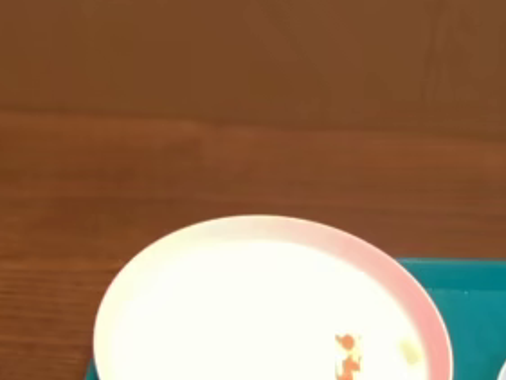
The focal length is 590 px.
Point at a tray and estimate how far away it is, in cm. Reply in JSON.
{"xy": [503, 301], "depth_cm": 38.3}
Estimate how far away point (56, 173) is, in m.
0.50
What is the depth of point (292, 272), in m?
0.37
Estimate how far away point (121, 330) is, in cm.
31.0
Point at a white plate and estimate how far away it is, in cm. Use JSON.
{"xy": [238, 303], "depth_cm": 35.1}
